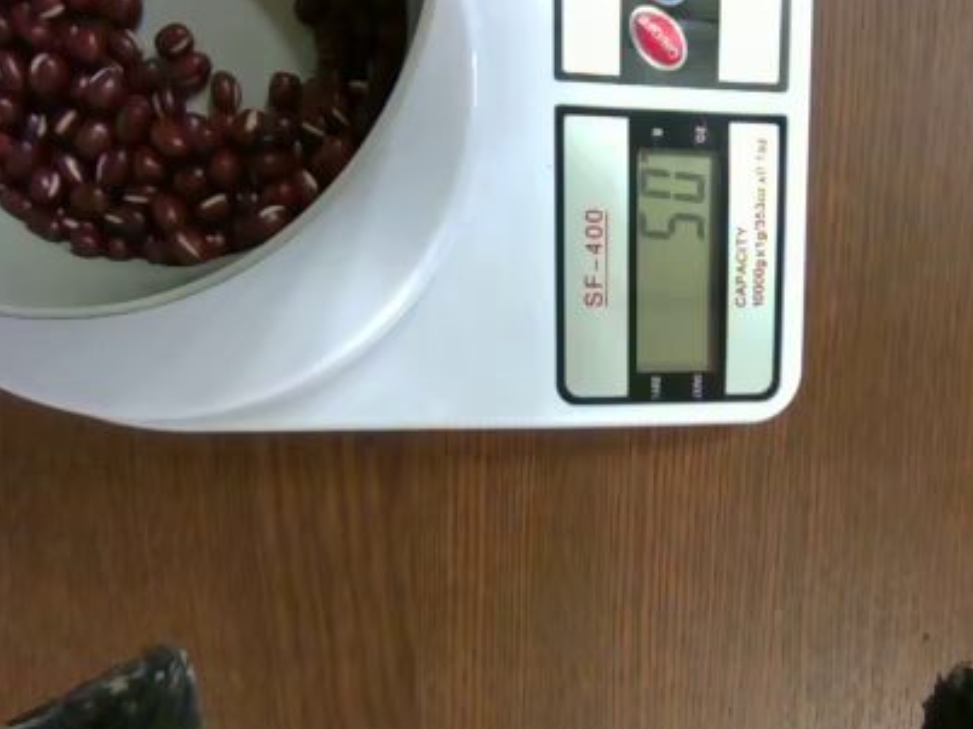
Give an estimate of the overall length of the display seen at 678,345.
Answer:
Roughly 52 mm
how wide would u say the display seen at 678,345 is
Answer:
Roughly 18 mm
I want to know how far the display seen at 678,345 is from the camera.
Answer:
Roughly 191 mm
